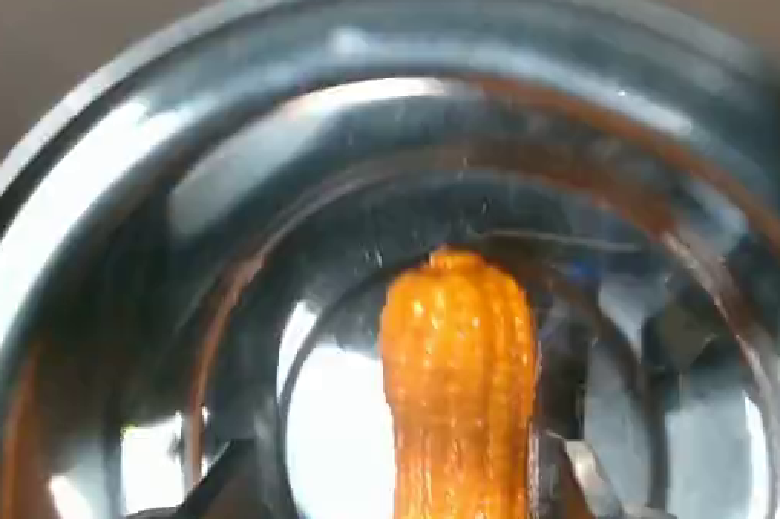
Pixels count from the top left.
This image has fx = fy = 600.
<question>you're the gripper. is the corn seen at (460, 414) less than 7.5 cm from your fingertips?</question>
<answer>yes</answer>
